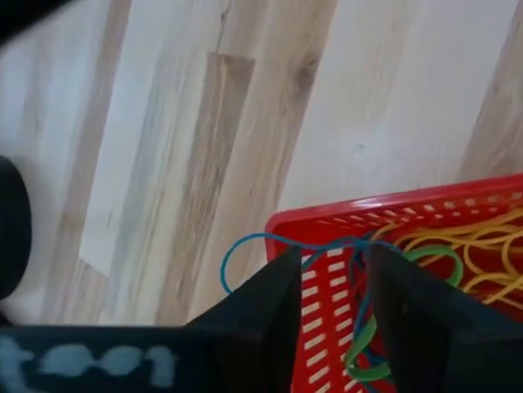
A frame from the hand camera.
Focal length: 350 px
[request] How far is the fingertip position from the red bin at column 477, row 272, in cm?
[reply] 7.3 cm.
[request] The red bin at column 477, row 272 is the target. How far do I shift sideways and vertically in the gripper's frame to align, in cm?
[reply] Right 6.2 cm, down 2.3 cm.
